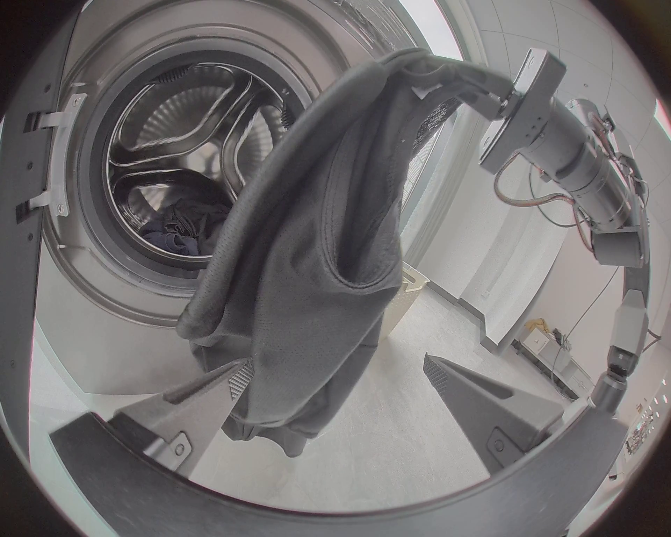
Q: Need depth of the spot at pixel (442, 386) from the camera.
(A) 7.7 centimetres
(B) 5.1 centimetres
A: (A) 7.7 centimetres
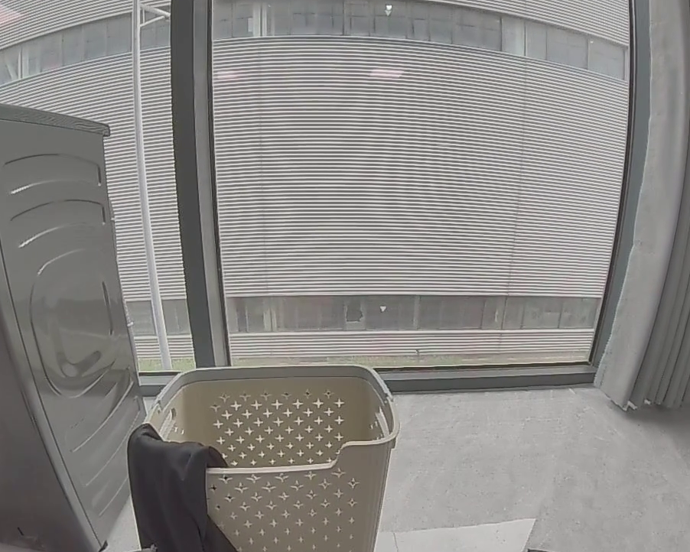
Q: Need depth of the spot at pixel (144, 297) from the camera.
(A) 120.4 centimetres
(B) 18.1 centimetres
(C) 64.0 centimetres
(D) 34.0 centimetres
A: (A) 120.4 centimetres
